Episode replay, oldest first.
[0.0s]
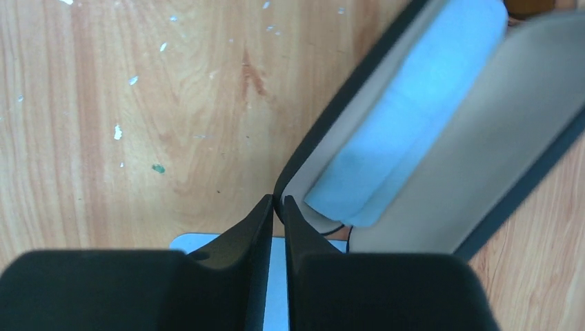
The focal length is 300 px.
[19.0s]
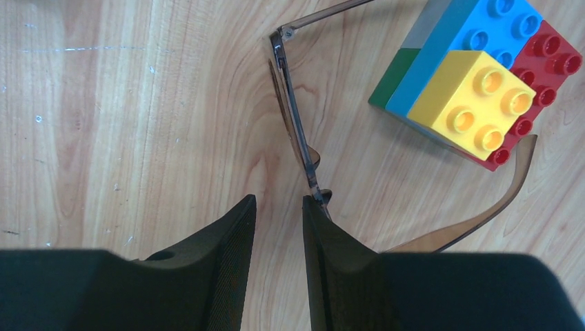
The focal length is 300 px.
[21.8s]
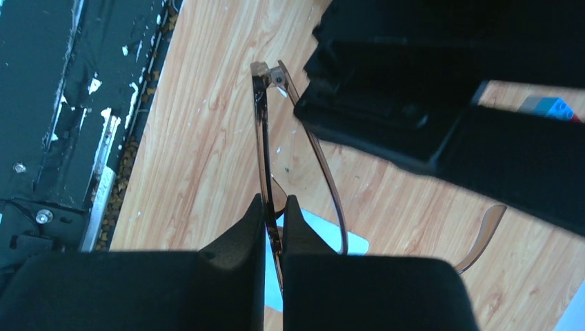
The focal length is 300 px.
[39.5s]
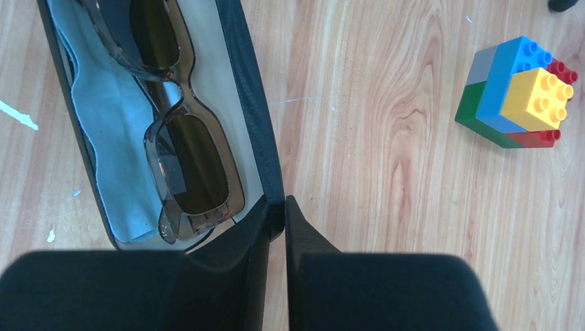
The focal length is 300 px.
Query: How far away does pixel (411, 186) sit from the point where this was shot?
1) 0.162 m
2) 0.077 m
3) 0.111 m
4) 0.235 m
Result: 4
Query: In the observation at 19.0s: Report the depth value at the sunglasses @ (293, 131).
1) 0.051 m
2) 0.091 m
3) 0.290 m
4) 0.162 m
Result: 4
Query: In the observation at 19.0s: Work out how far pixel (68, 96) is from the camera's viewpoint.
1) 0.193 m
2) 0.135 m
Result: 2
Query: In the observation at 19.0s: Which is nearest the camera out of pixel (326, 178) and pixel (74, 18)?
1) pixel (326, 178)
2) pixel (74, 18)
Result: 2
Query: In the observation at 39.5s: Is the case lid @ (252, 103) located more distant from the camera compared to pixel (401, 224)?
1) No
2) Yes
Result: 1
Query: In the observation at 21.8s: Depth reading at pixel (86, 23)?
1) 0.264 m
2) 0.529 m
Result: 1
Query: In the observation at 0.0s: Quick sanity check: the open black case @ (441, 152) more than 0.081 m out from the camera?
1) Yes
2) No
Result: 1
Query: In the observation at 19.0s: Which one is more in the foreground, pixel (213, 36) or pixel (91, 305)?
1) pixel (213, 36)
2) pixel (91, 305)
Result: 2
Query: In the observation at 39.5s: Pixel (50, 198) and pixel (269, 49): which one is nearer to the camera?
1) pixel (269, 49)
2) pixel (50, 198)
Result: 2
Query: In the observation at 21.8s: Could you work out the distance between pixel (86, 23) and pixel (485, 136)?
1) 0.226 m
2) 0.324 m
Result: 2
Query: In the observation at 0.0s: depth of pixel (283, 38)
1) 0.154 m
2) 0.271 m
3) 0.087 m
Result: 1
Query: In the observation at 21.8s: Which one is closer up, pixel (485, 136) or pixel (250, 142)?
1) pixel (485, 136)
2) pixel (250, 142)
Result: 1
